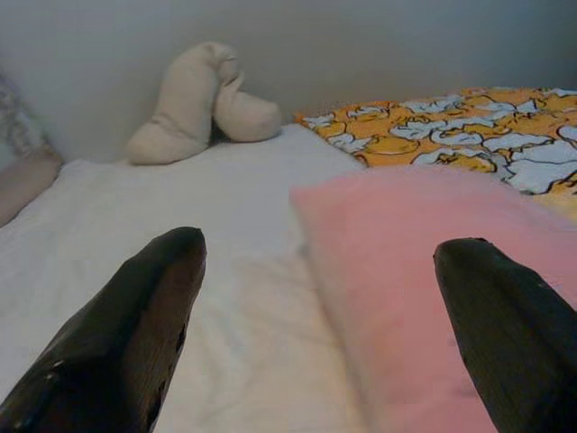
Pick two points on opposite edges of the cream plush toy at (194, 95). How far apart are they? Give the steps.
Actual span ≈ 26.4 cm
Edge pixels: (184, 53), (207, 146)
Span in pixels = √((207 − 184)² + (146 − 53)²) = 96 px
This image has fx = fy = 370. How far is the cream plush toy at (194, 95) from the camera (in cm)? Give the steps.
Distance = focal length × actual span / span in pixels = 370 × 26.4 / 96 = 101.8 cm
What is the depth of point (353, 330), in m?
0.254
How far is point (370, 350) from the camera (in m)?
0.229
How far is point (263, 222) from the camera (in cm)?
63.1
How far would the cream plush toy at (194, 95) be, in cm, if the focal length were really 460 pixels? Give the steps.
Distance = focal length × actual span / span in pixels = 460 × 26.4 / 96 = 126.5 cm
